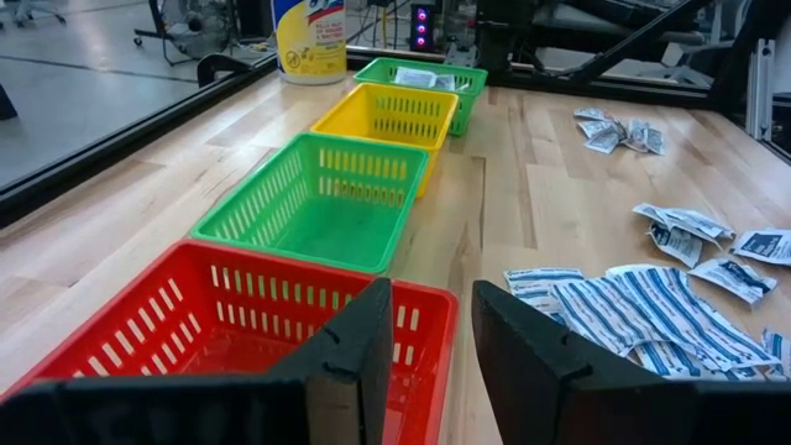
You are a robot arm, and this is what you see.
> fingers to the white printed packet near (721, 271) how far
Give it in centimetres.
33.5 centimetres
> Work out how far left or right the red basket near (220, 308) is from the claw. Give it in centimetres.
12.5 centimetres to the left
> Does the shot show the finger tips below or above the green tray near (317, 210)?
below
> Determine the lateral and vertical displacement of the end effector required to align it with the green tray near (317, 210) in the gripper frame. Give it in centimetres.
8.8 centimetres to the left, 6.0 centimetres down
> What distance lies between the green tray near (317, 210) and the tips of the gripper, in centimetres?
28.4 centimetres
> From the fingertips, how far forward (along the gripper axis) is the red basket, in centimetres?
12.6 centimetres
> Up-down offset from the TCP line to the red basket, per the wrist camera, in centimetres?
8.2 centimetres down
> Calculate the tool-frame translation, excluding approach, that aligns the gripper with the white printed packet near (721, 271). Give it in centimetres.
25.4 centimetres to the right, 9.0 centimetres down
